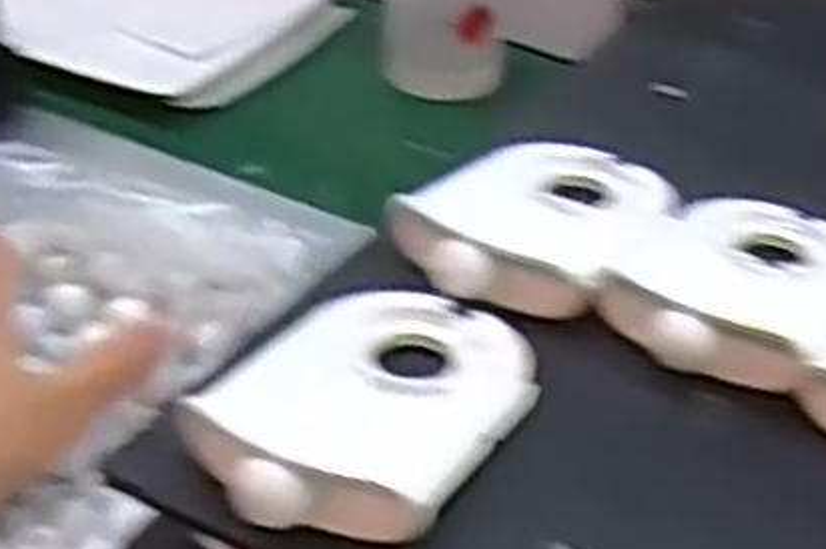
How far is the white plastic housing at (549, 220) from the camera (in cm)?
39.3
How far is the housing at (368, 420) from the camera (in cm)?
32.2
